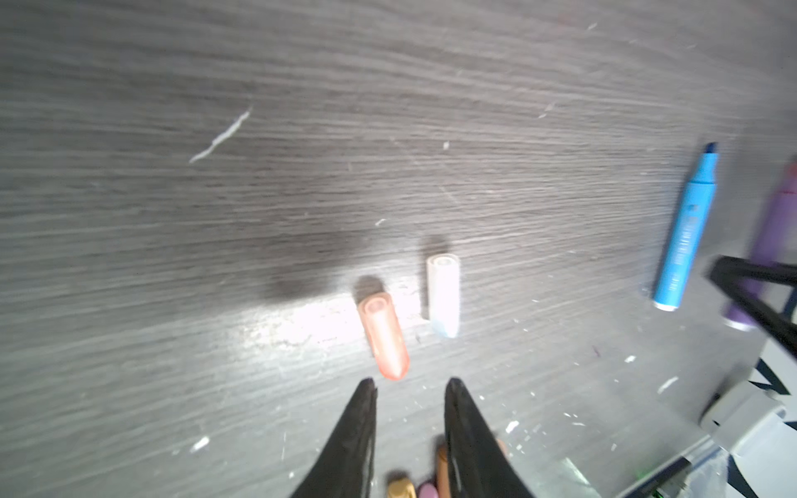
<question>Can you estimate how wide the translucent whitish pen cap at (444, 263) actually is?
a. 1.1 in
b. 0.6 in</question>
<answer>b</answer>
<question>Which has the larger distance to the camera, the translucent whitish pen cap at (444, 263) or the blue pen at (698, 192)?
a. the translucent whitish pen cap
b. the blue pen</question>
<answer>b</answer>
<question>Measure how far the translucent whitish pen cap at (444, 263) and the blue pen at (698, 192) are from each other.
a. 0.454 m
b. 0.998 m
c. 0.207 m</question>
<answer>c</answer>
